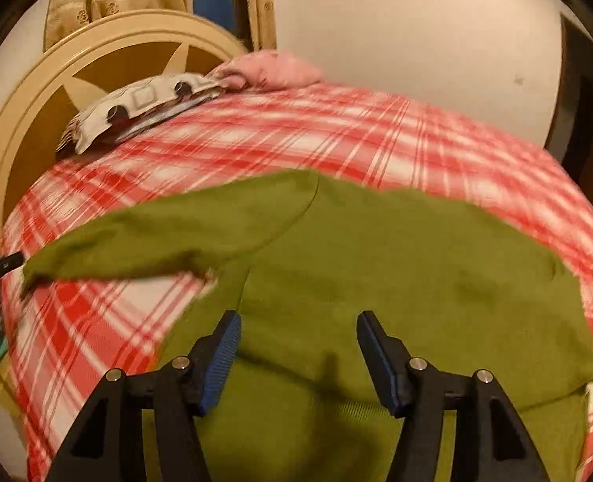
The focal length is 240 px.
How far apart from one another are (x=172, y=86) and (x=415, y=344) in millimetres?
916

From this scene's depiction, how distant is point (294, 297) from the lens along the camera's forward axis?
14.6cm

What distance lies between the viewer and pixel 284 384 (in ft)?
0.357

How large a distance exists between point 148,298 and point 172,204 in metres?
0.106

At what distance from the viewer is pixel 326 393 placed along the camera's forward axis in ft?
0.342

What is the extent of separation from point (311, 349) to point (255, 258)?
0.076 metres

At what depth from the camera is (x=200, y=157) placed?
0.317 metres

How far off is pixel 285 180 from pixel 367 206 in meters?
0.087

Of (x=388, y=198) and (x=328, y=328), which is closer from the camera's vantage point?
(x=328, y=328)

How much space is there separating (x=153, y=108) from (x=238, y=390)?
2.641ft

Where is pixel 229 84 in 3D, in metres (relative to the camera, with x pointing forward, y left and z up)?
(0.778, 0.265, 0.621)

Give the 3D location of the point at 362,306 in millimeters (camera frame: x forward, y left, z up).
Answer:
(143, -41, -41)

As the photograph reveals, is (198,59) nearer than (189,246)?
No

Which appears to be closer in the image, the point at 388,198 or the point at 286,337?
the point at 286,337

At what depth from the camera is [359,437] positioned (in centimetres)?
8.6

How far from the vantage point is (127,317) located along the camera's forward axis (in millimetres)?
138

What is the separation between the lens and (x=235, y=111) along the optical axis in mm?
535

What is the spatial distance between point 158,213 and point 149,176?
129 mm

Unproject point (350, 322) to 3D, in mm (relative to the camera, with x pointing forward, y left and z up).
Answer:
(134, -32, -48)

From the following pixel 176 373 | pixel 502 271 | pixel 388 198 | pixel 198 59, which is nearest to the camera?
pixel 176 373

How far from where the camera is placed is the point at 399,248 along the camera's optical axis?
0.574ft

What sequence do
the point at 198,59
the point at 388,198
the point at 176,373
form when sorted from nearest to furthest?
the point at 176,373
the point at 388,198
the point at 198,59

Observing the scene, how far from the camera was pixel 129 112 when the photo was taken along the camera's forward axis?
506 millimetres
